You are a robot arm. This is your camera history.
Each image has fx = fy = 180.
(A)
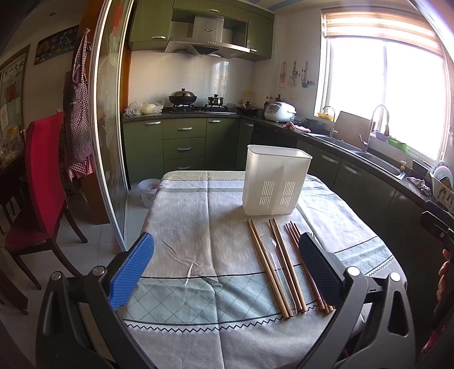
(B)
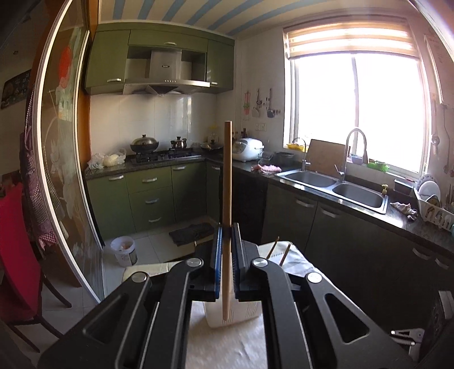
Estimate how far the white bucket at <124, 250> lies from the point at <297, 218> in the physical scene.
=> 138.2cm
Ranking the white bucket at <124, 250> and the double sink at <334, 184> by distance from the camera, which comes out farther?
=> The white bucket
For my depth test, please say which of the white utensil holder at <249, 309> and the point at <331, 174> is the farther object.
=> The point at <331, 174>
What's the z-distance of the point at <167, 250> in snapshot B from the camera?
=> 157.1cm
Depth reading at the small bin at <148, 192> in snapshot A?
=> 145.8cm
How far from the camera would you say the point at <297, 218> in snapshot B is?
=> 103.8cm
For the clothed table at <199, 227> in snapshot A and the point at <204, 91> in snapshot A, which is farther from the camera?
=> The point at <204, 91> in snapshot A
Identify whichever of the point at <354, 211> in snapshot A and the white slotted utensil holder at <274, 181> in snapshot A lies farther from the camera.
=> The point at <354, 211> in snapshot A
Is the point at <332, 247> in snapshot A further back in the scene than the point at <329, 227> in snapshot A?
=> No
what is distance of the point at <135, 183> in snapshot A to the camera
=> 175.4cm
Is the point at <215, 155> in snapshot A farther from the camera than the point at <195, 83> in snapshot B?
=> Yes
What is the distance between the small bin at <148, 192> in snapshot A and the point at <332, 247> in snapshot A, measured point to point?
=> 147.4cm
